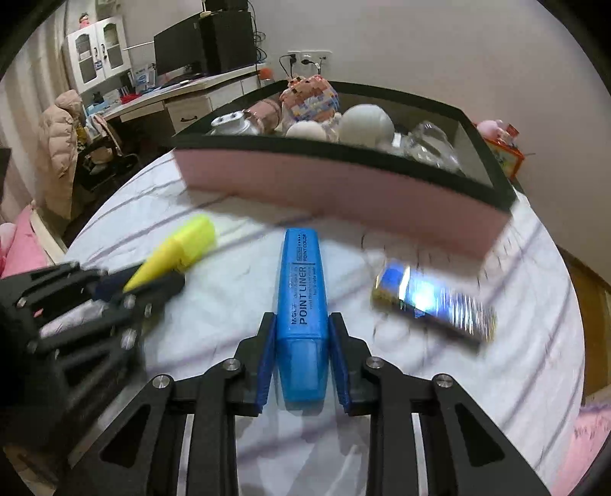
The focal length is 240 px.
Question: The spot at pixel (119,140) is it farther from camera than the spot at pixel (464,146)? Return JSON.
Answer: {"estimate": true}

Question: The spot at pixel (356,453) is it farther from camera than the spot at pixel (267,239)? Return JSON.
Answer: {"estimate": false}

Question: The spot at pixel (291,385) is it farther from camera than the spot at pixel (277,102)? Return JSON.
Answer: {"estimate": false}

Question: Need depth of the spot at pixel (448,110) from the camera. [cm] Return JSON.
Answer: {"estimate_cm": 22.7}

